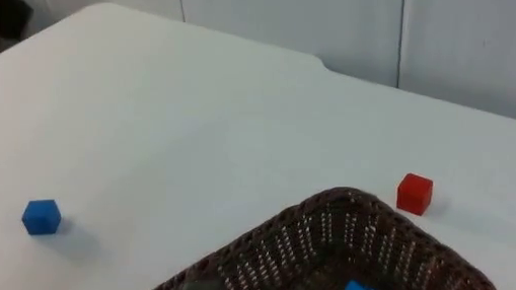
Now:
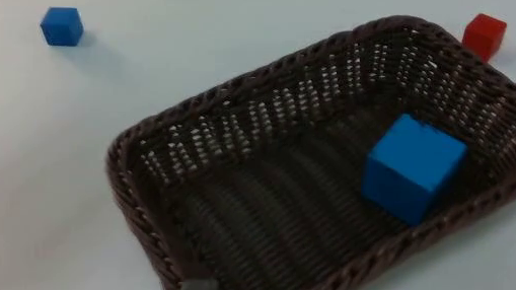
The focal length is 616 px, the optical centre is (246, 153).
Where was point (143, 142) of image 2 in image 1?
out of view
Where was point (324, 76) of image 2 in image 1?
[280, 247]
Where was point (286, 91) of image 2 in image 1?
[247, 265]
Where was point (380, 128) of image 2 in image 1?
[335, 288]
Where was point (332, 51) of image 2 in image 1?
[283, 225]
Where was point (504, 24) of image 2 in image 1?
[430, 182]
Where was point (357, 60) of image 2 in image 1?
[307, 229]
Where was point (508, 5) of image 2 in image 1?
[434, 160]
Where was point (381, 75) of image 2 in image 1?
[330, 239]
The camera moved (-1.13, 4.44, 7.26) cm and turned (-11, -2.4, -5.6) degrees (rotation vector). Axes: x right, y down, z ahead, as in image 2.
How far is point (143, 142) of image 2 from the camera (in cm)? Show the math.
Match in image 1: out of view, so can't triangulate
Estimated depth ≈ 45.6 cm
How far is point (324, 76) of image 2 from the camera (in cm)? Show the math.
Match in image 1: (280, 247)
Lens distortion: small
Without the rotation = (280, 247) rotated by (11, 2.4, 5.6) degrees = (302, 132)
Disparity in y = 132 - 76 = 56 px
Pixels from centre = 132 - 153 = -21 px
Depth = (focal length × move down - pixels from centre × move ahead) / disparity = (616 × 4.44 - (-21) × 7.26) / 56 = (2735.04 - (-152.46)) / 56 = 2887.5 / 56 = 51.6 cm
